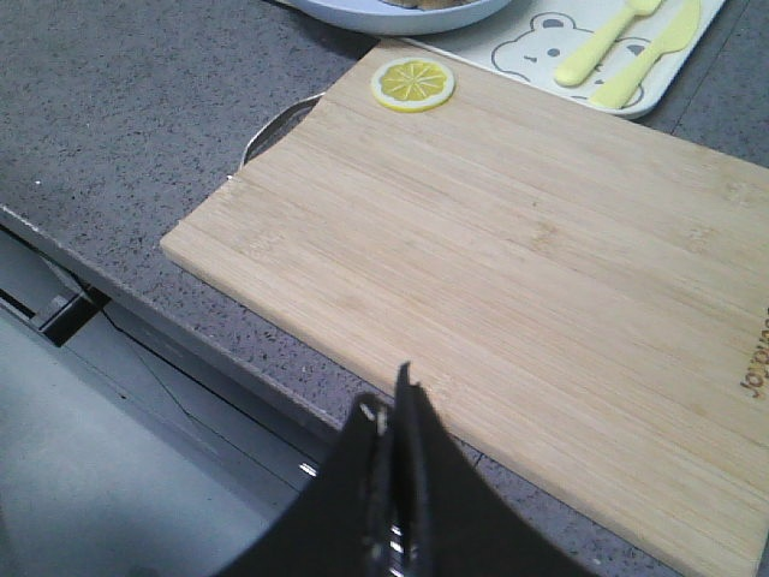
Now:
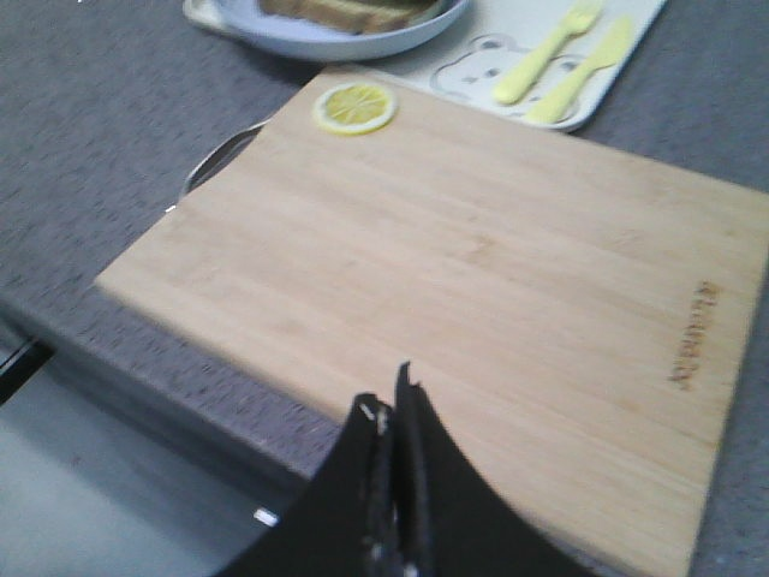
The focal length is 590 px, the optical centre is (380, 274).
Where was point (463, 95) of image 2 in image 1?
[523, 75]
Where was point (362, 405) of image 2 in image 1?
on the gripper
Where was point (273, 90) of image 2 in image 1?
[328, 62]
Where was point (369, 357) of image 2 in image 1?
[428, 340]
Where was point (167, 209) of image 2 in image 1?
[227, 177]
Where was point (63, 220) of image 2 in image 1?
[120, 183]
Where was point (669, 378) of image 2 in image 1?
[741, 384]
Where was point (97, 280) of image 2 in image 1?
[161, 243]
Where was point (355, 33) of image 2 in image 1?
[412, 6]
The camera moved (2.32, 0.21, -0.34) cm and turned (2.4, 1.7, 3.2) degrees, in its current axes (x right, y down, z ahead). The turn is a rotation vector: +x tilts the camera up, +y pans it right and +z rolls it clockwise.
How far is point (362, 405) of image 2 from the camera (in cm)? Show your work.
Same point in image 1: it moves with the camera, so can't triangulate
Estimated depth ≈ 10.6 cm
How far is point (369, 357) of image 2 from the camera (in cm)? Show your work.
Same point in image 1: (428, 340)
Lens distortion: small
Corrected for the turn = (428, 340) rotated by (-2.4, -1.7, -3.2) degrees = (415, 363)
Shift in x = 415 - 369 = 46 px
Pixels from centre = 415 - 380 = 35 px
Depth = (focal length × move right - pixels from centre × move ahead) / shift = (590 × 2.32 - 35 × (-0.34)) / 46 = (1368.8 - (-11.9)) / 46 = 1380.7 / 46 = 30.0 cm
